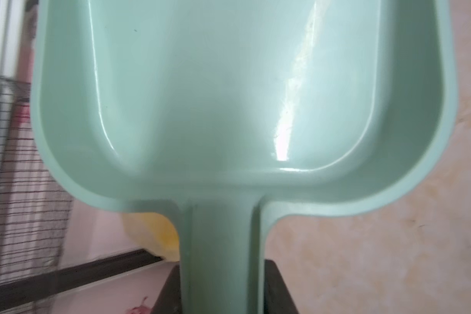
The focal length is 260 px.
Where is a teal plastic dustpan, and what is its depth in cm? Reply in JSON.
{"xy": [244, 80], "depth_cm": 11.5}
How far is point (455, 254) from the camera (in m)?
0.330
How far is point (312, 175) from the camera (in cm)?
11.0
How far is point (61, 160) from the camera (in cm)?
9.3
